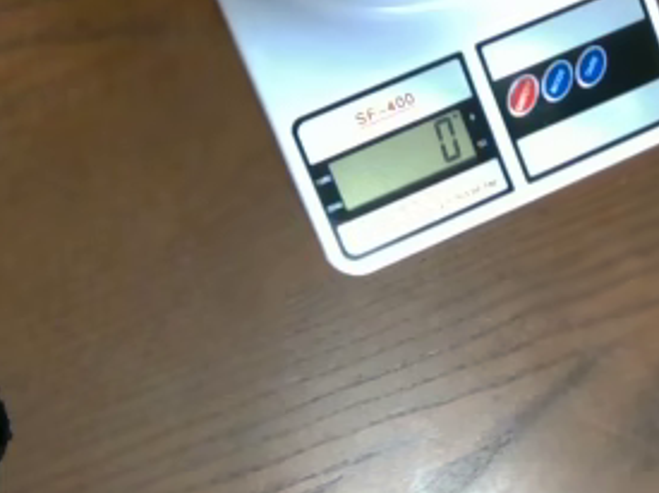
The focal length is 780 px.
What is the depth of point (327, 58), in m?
0.278
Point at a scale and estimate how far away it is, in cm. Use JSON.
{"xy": [466, 72], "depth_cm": 28.5}
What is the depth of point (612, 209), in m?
0.309
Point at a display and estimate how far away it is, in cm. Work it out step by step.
Location: (427, 147)
Edge pixels: (339, 186), (465, 133)
Span in pixels = √((465 - 339)² + (186 - 133)²) = 137 px
Real span ≈ 5.0 cm
Depth = focal length × real span / span in pixels = 780 × 5.0 / 137 = 28.5 cm
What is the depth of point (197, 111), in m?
0.295
